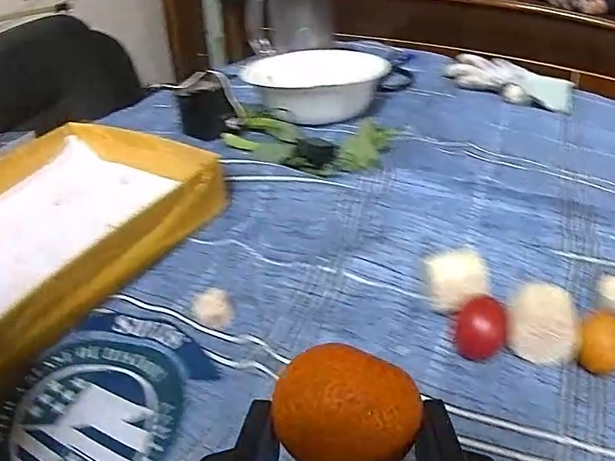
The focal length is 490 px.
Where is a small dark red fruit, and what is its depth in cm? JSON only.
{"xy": [482, 319], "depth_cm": 23.0}
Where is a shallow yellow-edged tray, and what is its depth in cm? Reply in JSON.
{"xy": [111, 252], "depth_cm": 27.0}
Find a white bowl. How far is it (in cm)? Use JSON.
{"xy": [320, 100], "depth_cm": 43.4}
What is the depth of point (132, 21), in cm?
132.4
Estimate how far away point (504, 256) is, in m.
0.297
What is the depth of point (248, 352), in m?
0.246
